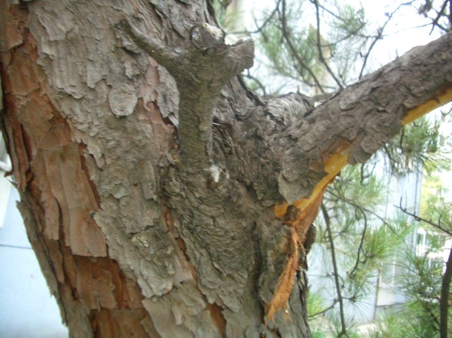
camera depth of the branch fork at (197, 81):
73.7 centimeters.
